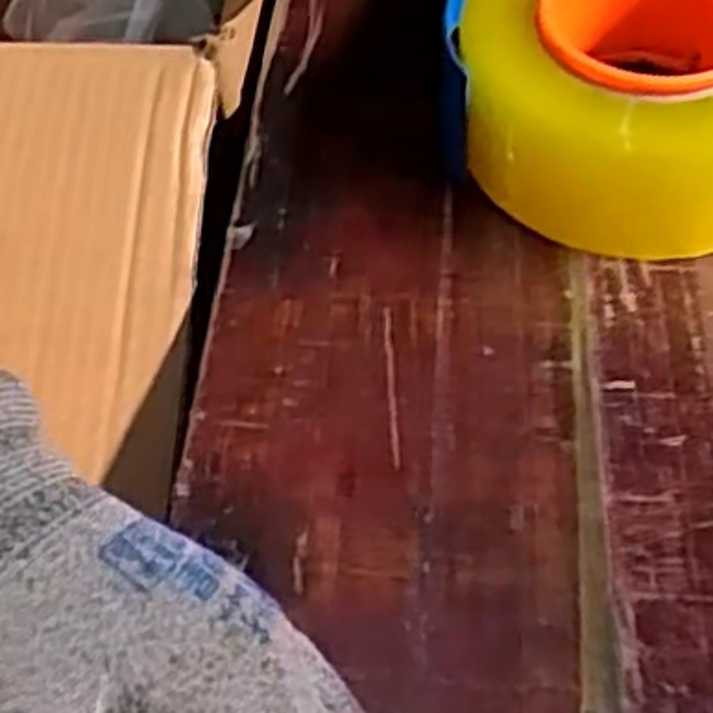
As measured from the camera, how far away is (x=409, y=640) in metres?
0.310

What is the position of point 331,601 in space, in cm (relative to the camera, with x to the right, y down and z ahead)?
(-0.7, 7.0, 31.8)

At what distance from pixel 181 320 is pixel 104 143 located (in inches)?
3.04

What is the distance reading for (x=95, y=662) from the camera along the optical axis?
0.215 meters

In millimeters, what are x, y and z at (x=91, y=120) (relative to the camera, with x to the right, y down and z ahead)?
(-102, -91, 421)

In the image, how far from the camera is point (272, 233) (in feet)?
1.326

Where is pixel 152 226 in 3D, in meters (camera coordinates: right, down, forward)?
(-0.075, -0.048, 0.402)

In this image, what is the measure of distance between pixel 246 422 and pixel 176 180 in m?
0.106

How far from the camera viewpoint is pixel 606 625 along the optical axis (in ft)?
1.019

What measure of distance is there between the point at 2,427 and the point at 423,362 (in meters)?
0.165

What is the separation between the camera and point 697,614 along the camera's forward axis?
1.021 ft

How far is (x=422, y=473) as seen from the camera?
342 millimetres

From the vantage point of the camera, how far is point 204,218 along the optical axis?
0.410 metres

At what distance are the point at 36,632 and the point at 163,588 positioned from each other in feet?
0.085

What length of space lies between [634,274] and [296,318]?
12.0 centimetres

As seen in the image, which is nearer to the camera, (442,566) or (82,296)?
(442,566)

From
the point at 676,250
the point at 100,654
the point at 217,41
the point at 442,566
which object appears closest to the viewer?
the point at 100,654

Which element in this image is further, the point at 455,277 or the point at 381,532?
the point at 455,277

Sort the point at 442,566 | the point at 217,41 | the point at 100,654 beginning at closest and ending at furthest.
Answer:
the point at 100,654 → the point at 442,566 → the point at 217,41

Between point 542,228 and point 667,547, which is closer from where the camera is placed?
point 667,547

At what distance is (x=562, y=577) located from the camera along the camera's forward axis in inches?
12.60

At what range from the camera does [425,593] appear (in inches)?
12.54

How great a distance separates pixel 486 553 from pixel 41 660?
5.86 inches
